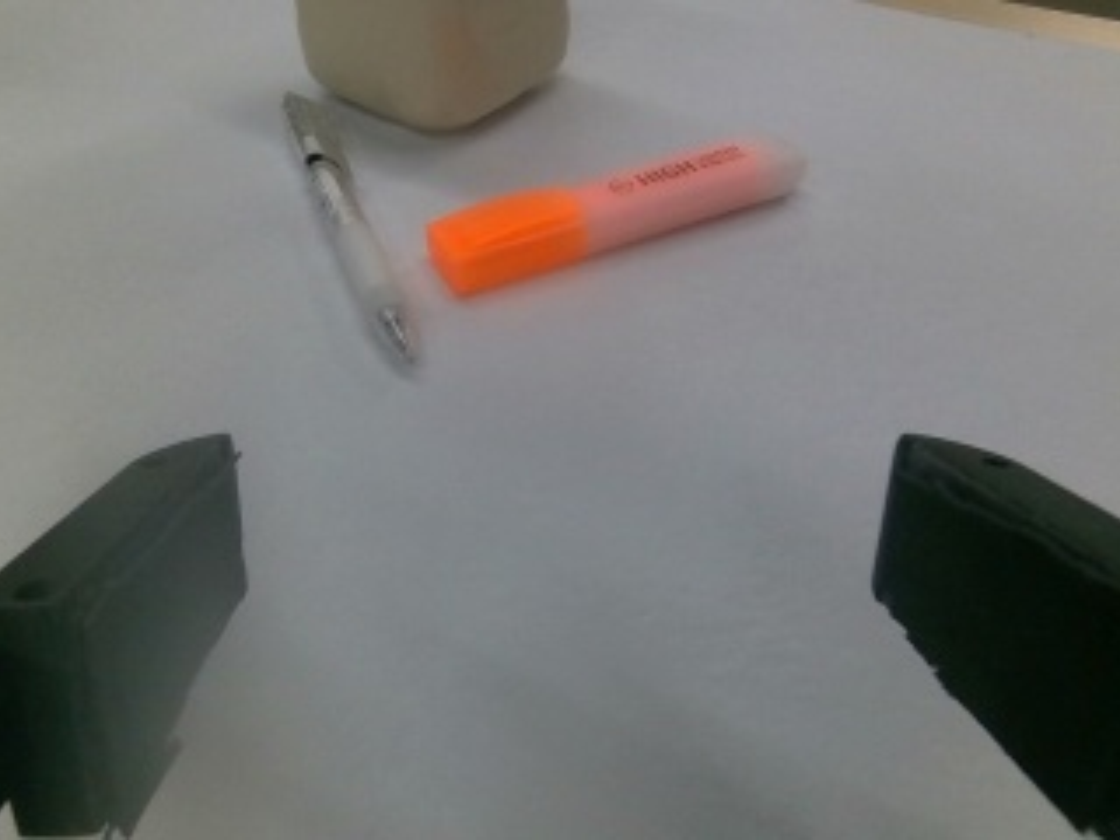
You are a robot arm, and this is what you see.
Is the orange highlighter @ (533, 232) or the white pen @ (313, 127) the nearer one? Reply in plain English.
Comparing the orange highlighter @ (533, 232) with the white pen @ (313, 127), the nearer to the camera is the orange highlighter.
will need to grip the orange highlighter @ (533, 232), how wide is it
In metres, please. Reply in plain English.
The physical width of the orange highlighter @ (533, 232) comes out to 0.021m.
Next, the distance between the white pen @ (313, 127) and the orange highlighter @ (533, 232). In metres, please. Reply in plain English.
Measured in 3D, the distance from the white pen @ (313, 127) to the orange highlighter @ (533, 232) is 0.099m.
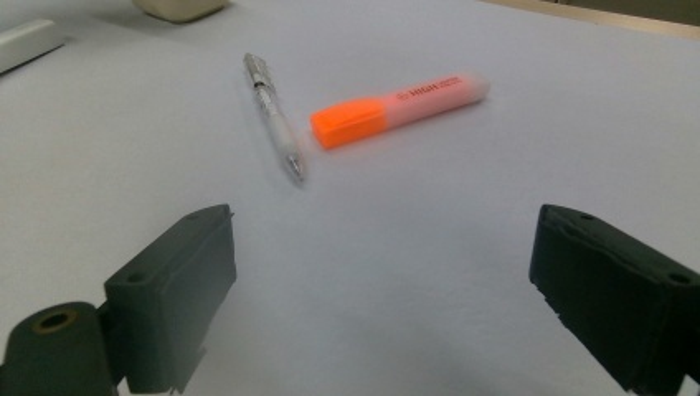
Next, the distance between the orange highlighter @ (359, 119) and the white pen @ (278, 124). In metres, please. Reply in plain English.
Measured in 3D, the distance from the orange highlighter @ (359, 119) to the white pen @ (278, 124) is 0.047m.
